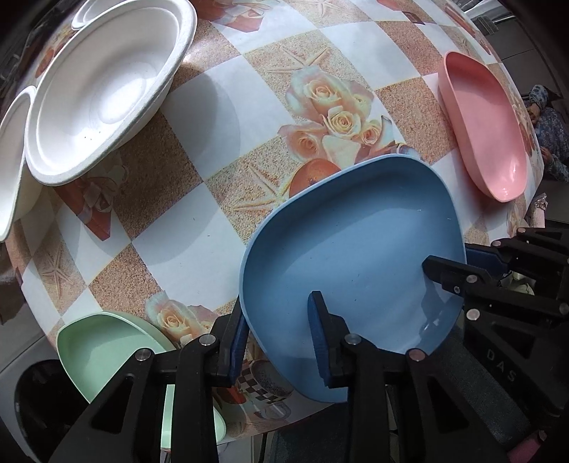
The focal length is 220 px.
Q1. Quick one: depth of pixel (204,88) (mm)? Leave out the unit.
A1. 104

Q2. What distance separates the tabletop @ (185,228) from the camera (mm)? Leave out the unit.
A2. 120

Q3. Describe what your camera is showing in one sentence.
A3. Black gripper fingers reach toward a blue oval dish on a table with a checkered, rose-and-starfish-patterned cloth, with white, green and pink dishes around it and another black robotic gripper or arm at the right.

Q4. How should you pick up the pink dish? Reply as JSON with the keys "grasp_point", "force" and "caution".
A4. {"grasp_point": "the rim, with one finger inside and one outside", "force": "gentle but firm", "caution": "lift slowly, keep it level and avoid the black arm nearby"}

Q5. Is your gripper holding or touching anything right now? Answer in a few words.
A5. Fingers at the blue dish's rim; grip unclear

